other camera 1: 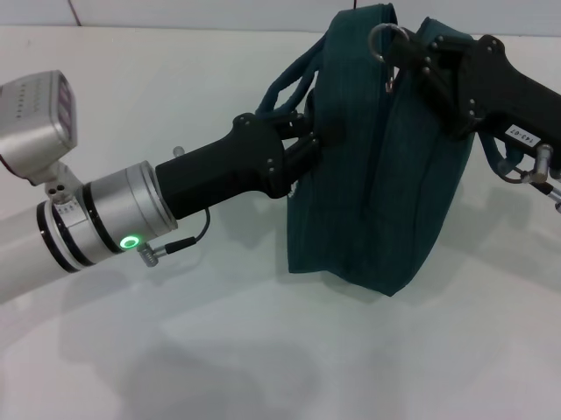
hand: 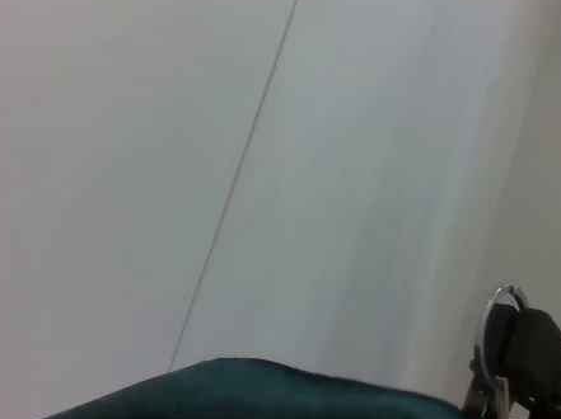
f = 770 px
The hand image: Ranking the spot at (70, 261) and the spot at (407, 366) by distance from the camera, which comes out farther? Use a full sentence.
Of the spot at (70, 261) and the spot at (407, 366), the one sitting further away is the spot at (407, 366).
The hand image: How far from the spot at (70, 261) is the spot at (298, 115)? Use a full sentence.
The straight-line distance between the spot at (298, 115) and the spot at (70, 261) is 305 mm.
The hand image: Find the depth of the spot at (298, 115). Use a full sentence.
The spot at (298, 115) sits 748 mm from the camera.
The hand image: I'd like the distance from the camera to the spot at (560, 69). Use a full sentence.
The spot at (560, 69) is at a depth of 1657 mm.
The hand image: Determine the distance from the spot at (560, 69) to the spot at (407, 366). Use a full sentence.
In the real scene, the spot at (560, 69) and the spot at (407, 366) are separated by 782 mm, point to point.
